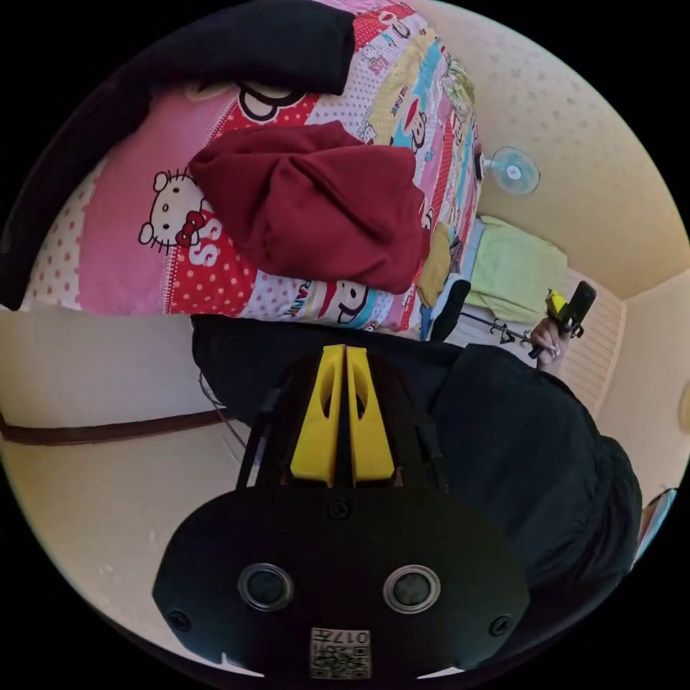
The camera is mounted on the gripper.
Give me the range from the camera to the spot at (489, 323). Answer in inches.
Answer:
76.1 inches
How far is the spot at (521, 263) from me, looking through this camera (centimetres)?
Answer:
148.1 centimetres
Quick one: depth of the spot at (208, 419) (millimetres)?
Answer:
733 millimetres
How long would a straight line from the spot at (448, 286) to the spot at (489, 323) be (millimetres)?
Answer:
1555 millimetres
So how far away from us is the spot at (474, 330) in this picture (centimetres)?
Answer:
209.5 centimetres
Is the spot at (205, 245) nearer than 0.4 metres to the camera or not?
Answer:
Yes
